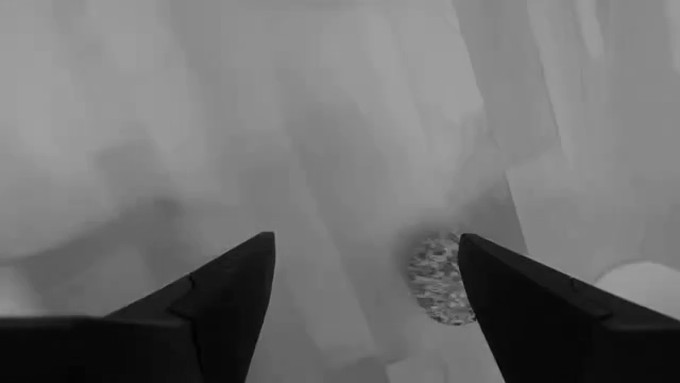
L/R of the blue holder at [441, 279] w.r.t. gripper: right
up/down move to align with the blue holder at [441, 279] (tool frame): down: 8.2 cm
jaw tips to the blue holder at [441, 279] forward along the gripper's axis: 10.1 cm
